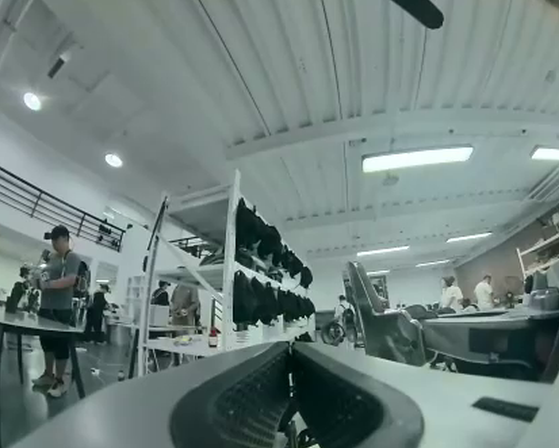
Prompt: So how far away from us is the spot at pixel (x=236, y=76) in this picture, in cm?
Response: About 150.8 centimeters

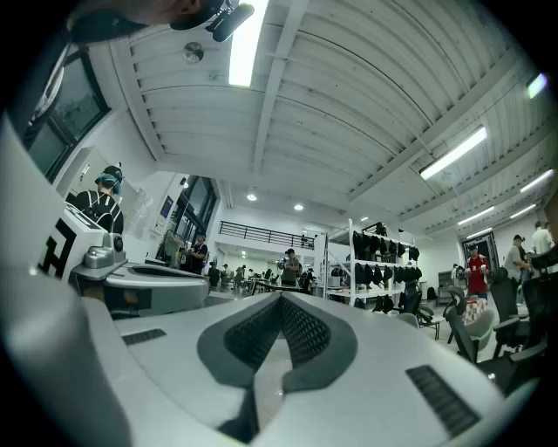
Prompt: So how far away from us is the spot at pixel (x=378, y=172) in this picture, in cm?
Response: About 186.7 centimeters

